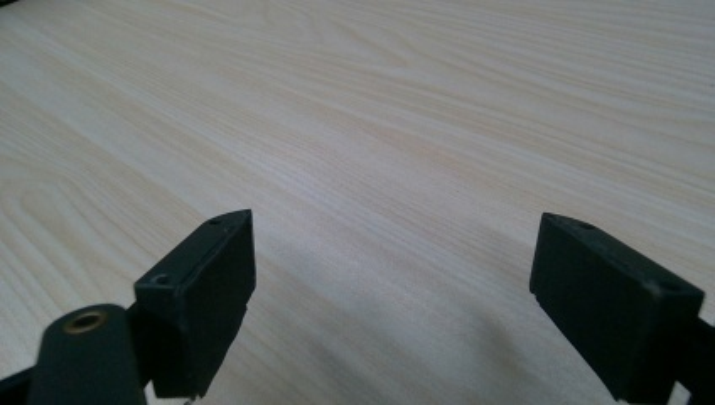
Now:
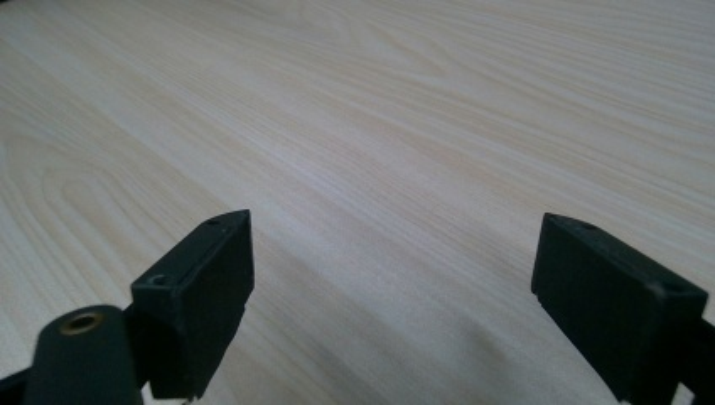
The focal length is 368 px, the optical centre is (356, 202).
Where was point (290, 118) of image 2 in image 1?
[253, 116]
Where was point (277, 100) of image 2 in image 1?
[240, 99]
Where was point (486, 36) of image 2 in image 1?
[448, 25]
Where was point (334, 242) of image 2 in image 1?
[296, 234]
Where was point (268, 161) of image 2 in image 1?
[230, 159]
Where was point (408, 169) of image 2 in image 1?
[370, 158]
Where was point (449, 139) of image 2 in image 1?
[411, 126]
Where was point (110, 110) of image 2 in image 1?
[72, 119]
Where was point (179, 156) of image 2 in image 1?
[141, 159]
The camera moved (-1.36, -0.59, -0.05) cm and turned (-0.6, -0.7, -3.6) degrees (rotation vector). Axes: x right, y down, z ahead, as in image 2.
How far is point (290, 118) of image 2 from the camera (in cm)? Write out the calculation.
Match in image 1: (253, 116)
Lens distortion: small
Without the rotation = (253, 116) rotated by (0.6, 0.7, 3.6) degrees = (263, 106)
Shift in x = 263 - 290 = -27 px
Pixels from centre = 263 - 356 = -93 px
Depth = (focal length · move right - pixels from centre · move ahead) / shift = (368 · (-1.36) - (-93) · (-0.05)) / (-27) = (-500.48 - 4.65) / (-27) = -505.13 / (-27) = 18.7 cm
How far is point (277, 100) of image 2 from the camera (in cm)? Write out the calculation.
Match in image 1: (240, 99)
Lens distortion: small
Without the rotation = (240, 99) rotated by (0.6, 0.7, 3.6) degrees = (251, 88)
Shift in x = 251 - 277 = -26 px
Pixels from centre = 251 - 356 = -105 px
Depth = (focal length · move right - pixels from centre · move ahead) / shift = (368 · (-1.36) - (-105) · (-0.05)) / (-26) = (-500.48 - 5.25) / (-26) = -505.73 / (-26) = 19.5 cm
